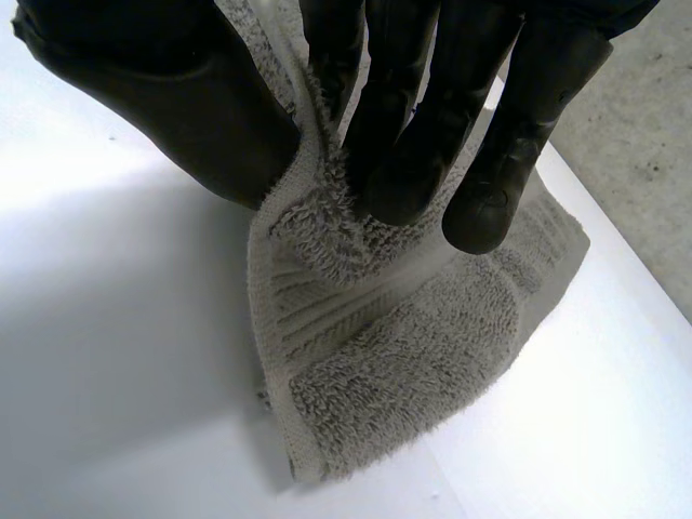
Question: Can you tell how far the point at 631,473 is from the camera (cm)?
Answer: Approximately 30.0 cm.

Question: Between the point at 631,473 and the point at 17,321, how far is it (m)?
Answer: Approximately 0.382 m.

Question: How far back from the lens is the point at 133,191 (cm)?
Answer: Approximately 22.2 cm.

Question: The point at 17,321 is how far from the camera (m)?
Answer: Approximately 0.170 m.

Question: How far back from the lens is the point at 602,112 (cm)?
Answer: Approximately 56.7 cm.

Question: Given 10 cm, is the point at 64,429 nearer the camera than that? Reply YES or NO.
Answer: NO.

